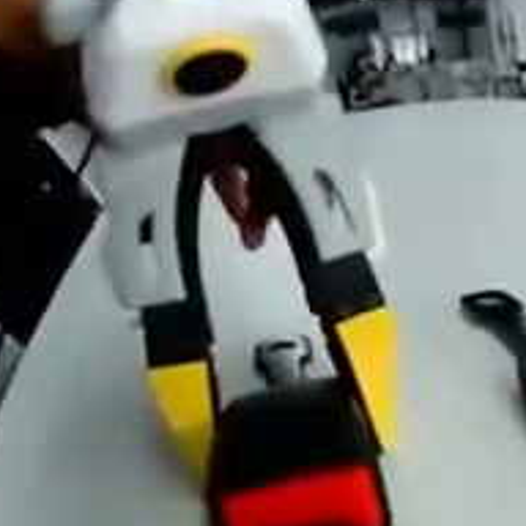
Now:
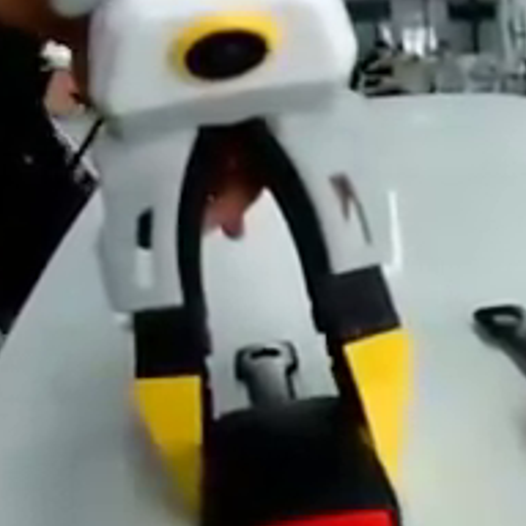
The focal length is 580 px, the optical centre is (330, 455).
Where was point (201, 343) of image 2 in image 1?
[204, 332]
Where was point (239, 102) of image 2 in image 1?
[225, 112]
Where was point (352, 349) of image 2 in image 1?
[343, 328]
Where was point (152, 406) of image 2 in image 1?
[164, 395]
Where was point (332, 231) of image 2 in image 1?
[318, 222]
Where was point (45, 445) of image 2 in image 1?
[65, 441]
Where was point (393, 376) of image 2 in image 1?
[381, 350]
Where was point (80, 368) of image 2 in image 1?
[96, 367]
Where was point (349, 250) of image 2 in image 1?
[335, 238]
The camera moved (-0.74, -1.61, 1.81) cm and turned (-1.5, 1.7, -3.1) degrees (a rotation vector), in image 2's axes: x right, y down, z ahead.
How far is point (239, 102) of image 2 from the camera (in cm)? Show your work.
Same point in image 1: (225, 112)
Lens distortion: too large to triangulate
Depth ≈ 14.1 cm
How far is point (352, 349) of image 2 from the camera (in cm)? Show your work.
Same point in image 1: (343, 328)
Lens distortion: small
Without the rotation = (343, 328) rotated by (1.5, -1.7, 3.1) degrees = (333, 312)
Disparity in y = 312 − 349 = -37 px
Pixels from centre = 312 − 455 = -143 px
Depth = (focal length × move down − pixels from centre × move ahead) ÷ disparity = (580 × (-1.61) − (-143) × 1.81) ÷ (-37) = (-933.8 − (-258.83)) ÷ (-37) = -674.97 ÷ (-37) = 18.2 cm
